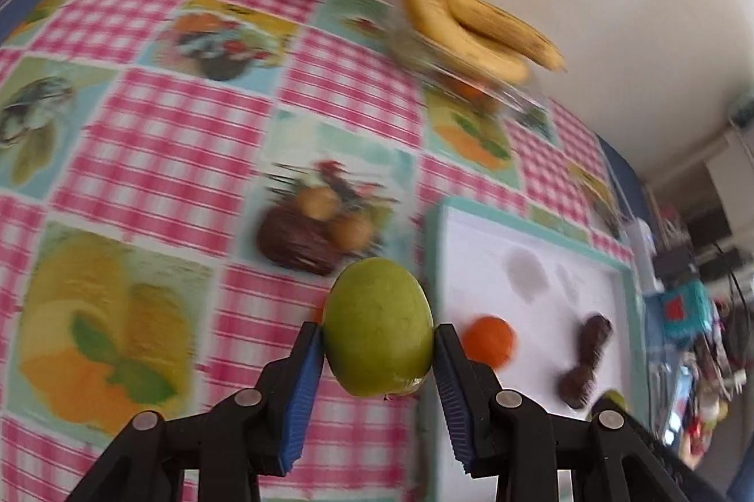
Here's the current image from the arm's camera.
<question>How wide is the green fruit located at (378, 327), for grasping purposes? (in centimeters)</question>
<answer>3.6cm</answer>
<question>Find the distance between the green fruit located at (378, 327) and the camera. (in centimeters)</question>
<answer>10.7cm</answer>
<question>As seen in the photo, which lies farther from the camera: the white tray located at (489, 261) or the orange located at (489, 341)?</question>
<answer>The white tray</answer>
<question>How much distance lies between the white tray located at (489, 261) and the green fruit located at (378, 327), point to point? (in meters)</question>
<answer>0.193m</answer>
